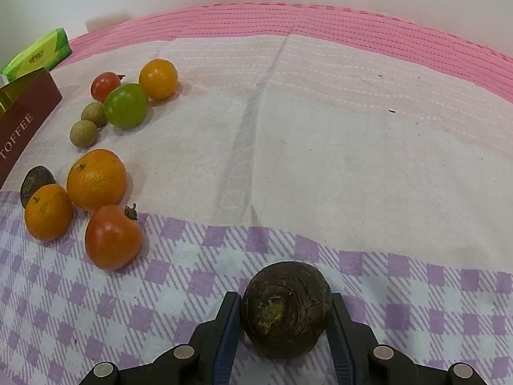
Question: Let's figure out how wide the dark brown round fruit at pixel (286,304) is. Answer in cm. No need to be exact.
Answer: The span of the dark brown round fruit at pixel (286,304) from edge to edge is 4 centimeters.

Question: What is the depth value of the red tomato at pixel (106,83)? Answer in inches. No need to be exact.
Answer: Relative to the camera, the red tomato at pixel (106,83) sits at a depth of 8 inches.

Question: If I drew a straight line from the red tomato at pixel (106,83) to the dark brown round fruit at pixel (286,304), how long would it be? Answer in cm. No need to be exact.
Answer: The distance of the red tomato at pixel (106,83) from the dark brown round fruit at pixel (286,304) is about 25 centimeters.

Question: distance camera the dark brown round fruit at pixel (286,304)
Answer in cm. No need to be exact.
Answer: The range from the camera to the dark brown round fruit at pixel (286,304) is 10 centimeters.

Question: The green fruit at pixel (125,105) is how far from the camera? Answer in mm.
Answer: The depth of the green fruit at pixel (125,105) is 167 millimeters.

